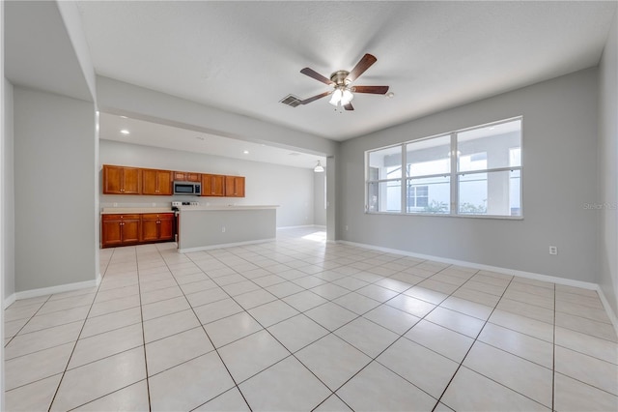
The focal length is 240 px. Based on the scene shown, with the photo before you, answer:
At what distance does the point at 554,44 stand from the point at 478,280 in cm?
285

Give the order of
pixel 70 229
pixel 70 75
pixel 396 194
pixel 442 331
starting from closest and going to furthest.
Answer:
pixel 442 331 < pixel 70 75 < pixel 70 229 < pixel 396 194

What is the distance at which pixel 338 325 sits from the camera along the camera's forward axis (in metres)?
2.12

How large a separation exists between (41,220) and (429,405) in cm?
419

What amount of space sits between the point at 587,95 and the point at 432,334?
11.6ft

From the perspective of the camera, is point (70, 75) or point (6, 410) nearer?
point (6, 410)

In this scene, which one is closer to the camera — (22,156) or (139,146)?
(22,156)

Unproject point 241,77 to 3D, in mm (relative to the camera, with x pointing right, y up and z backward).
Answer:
(-898, 1712, -3160)

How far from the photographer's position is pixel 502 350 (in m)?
1.80

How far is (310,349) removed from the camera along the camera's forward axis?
1.79 metres

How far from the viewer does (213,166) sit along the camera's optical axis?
783cm

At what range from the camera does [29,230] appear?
272 cm

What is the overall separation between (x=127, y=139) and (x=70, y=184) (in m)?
3.75

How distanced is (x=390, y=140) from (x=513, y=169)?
7.09 feet

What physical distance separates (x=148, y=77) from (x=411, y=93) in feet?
12.2

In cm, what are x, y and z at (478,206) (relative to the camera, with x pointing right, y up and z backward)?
(278, -1, -387)

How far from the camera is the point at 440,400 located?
1.37 m

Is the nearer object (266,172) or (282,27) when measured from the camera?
(282,27)

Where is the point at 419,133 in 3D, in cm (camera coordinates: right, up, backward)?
(211, 138, -452)

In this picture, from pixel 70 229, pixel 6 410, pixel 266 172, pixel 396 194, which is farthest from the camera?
pixel 266 172

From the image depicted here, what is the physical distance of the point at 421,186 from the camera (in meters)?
4.61

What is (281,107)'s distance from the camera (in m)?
4.05

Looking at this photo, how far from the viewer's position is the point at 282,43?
2508mm
